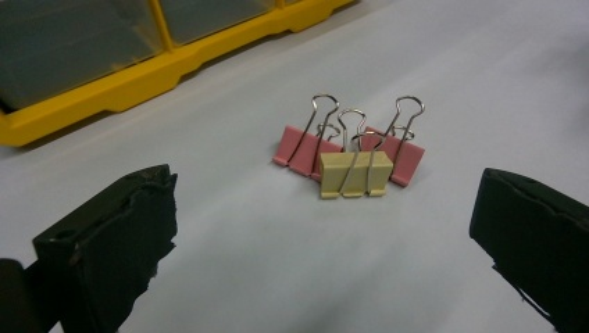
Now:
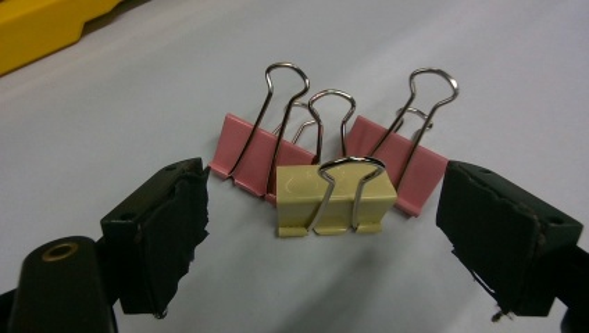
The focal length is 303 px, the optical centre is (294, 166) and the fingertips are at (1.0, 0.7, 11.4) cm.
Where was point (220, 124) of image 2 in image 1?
[280, 132]
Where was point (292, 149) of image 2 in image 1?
[328, 144]
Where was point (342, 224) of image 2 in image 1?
[360, 191]
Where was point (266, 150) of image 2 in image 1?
[311, 146]
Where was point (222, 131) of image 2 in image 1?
[283, 136]
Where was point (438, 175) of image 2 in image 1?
[418, 159]
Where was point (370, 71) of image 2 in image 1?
[375, 98]
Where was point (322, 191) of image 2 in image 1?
[350, 160]
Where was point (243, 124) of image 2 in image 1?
[297, 131]
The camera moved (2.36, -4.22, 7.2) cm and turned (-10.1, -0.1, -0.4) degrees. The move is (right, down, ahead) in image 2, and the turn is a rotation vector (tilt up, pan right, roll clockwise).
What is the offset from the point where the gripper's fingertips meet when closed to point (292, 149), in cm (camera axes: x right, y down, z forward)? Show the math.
Match in image 1: (328, 144)
Lens distortion: small
Without the rotation = (328, 144) rotated by (10.1, 0.1, 0.4) degrees = (330, 89)
Disparity in y = 89 − 149 = -60 px
Pixels from centre = 89 − 166 = -77 px
Depth = (focal length × move down − pixels from centre × move ahead) ÷ disparity = (303 × (-4.22) − (-77) × 7.2) ÷ (-60) = (-1278.66 − (-554.4)) ÷ (-60) = -724.26 ÷ (-60) = 12.1 cm
Right of the camera = (x − centre x) × depth ÷ focal length = (292 − 294) × 12.1 ÷ 303 = -0.1 cm
Down from the camera = (y − centre y) × depth ÷ focal length = (149 − 166) × 12.1 ÷ 303 = -0.7 cm
Offset = (right, down, depth) − fingertips = (-0.1, -0.7, 12.1) − (1.0, 0.7, 11.4) = (-1.1, -1.4, 0.7) cm
Between the fingers? maybe
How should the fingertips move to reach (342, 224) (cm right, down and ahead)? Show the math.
Match in image 1: (360, 191)
Lens distortion: small
Without the rotation = (360, 191) rotated by (10.1, 0.1, 0.4) degrees = (361, 138)
Disparity in y = 138 − 224 = -86 px
Pixels from centre = 138 − 166 = -28 px
Depth = (focal length × move down − pixels from centre × move ahead) ÷ disparity = (303 × (-4.22) − (-28) × 7.2) ÷ (-86) = (-1278.66 − (-201.6)) ÷ (-86) = -1077.06 ÷ (-86) = 12.5 cm
Right of the camera = (x − centre x) × depth ÷ focal length = (342 − 294) × 12.5 ÷ 303 = 2.0 cm
Down from the camera = (y − centre y) × depth ÷ focal length = (224 − 166) × 12.5 ÷ 303 = 2.4 cm
Offset = (right, down, depth) − fingertips = (2.0, 2.4, 12.5) − (1.0, 0.7, 11.4) = (1.0, 1.7, 1.1) cm
Between the fingers? no
